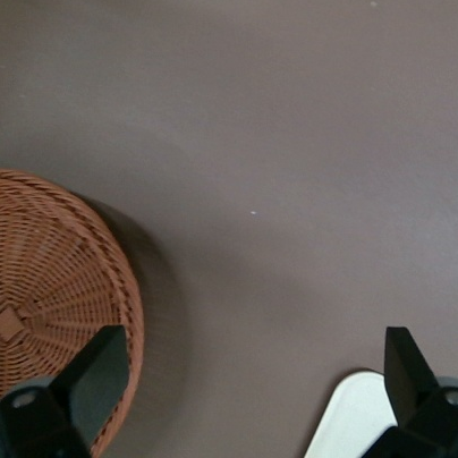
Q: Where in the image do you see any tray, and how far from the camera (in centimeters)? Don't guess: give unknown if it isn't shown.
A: 363,423, 40 cm
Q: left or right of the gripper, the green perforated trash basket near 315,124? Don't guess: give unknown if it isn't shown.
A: unknown
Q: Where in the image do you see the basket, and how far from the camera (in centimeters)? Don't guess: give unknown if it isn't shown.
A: 6,300, 42 cm
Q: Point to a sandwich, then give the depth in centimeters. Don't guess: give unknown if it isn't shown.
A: unknown
